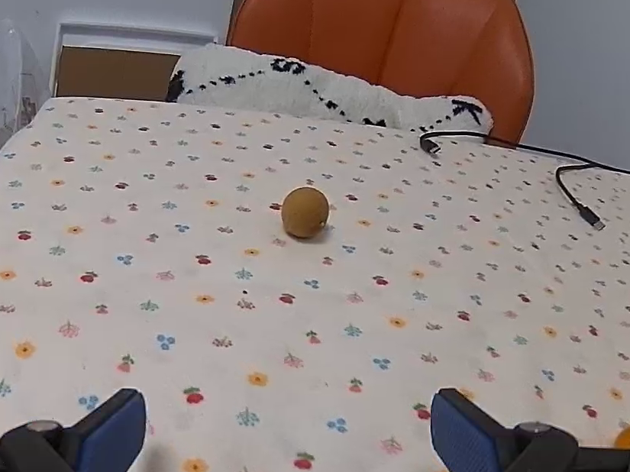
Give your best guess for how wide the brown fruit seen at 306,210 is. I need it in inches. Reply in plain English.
The brown fruit seen at 306,210 has a width of 1.0 in.
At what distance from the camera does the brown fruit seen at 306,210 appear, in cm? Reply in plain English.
The range from the camera to the brown fruit seen at 306,210 is 29.8 cm.
